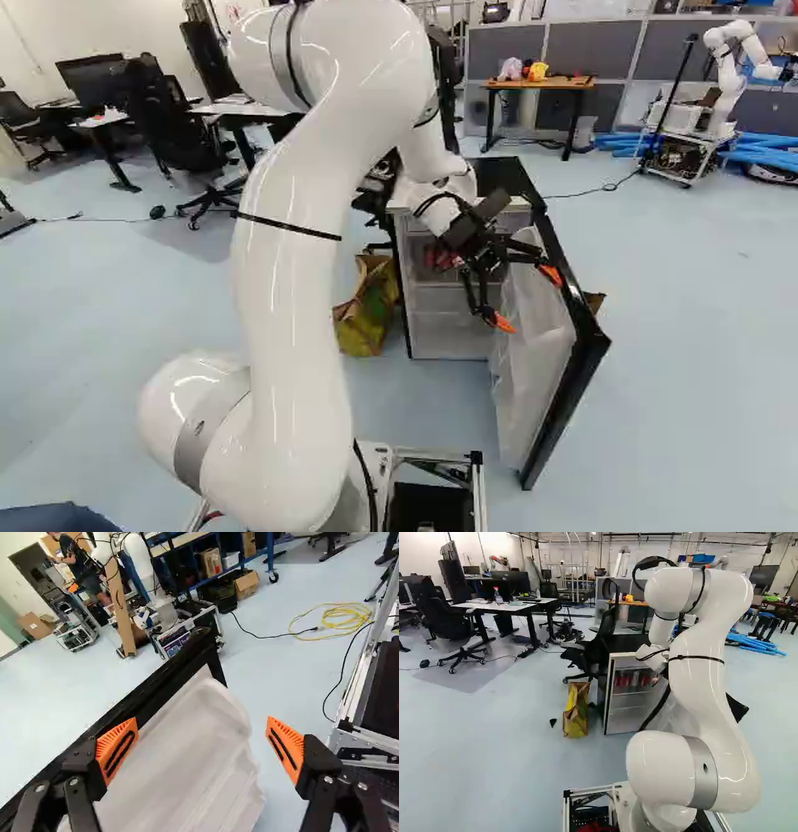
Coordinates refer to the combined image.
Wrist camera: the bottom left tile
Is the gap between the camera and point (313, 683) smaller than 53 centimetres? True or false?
false
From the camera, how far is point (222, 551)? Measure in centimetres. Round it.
Its depth is about 210 centimetres.
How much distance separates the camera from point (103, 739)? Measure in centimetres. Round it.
I'd say 14 centimetres.
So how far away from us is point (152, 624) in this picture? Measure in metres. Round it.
1.34 metres, roughly.
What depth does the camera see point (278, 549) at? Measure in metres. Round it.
Estimated at 3.60 metres.
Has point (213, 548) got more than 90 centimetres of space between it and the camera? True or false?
true
